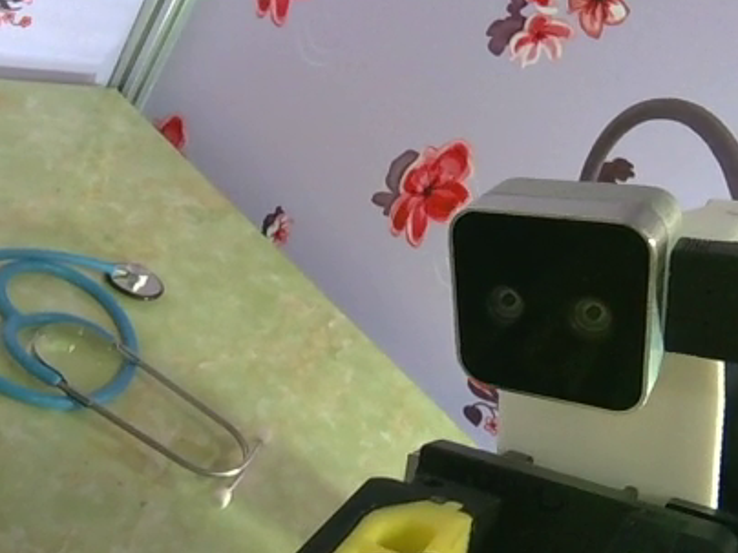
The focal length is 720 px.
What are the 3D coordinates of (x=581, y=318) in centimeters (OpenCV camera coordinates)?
(4.2, 0.8, 13.9)

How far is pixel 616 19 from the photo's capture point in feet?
2.11

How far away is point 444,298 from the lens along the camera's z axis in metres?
0.76

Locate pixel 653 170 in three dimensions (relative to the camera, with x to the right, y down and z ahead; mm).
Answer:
(259, -96, 651)

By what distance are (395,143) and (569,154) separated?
0.585 feet

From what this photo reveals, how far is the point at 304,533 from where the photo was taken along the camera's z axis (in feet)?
1.56

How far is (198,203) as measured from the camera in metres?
0.74

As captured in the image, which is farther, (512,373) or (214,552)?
(214,552)

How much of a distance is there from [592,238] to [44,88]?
0.73 meters

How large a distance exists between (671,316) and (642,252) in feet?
0.05

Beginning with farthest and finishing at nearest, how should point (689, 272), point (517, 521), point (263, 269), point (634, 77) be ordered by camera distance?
1. point (263, 269)
2. point (634, 77)
3. point (517, 521)
4. point (689, 272)

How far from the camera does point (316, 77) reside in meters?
0.78

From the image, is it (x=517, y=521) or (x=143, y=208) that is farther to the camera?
(x=143, y=208)

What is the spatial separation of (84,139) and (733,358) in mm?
683

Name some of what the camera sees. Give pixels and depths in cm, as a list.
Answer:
- blue stethoscope [64,344]: 48.4 cm

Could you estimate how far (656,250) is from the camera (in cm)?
12.6

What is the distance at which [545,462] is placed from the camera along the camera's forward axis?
0.16m

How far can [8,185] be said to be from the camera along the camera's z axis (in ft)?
1.92
